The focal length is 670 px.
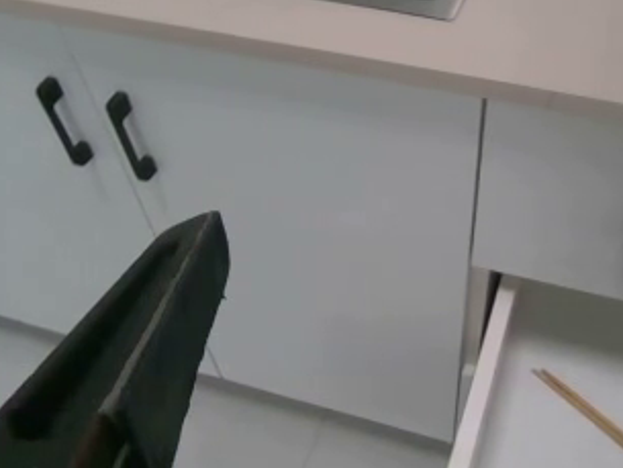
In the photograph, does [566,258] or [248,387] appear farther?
[248,387]

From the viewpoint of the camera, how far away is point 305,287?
0.779 meters

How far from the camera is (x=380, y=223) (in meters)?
0.641

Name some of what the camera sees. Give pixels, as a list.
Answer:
- drawer [462,405]

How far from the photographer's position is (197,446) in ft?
3.599

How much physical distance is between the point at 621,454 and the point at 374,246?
355mm

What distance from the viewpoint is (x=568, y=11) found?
0.513 metres

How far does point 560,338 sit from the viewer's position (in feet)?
2.510

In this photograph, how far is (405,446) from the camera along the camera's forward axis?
104.6cm

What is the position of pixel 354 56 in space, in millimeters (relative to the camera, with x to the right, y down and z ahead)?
(31, -128, 487)

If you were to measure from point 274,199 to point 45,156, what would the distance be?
268 mm

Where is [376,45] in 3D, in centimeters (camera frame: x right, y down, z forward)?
(4.8, -13.8, 49.3)

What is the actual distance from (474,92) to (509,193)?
0.375 ft

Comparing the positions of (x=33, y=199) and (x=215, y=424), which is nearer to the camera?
(x=33, y=199)

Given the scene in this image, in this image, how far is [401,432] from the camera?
1.059 metres

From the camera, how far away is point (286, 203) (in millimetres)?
672

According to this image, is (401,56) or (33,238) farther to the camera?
(33,238)

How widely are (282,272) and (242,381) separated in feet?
1.086
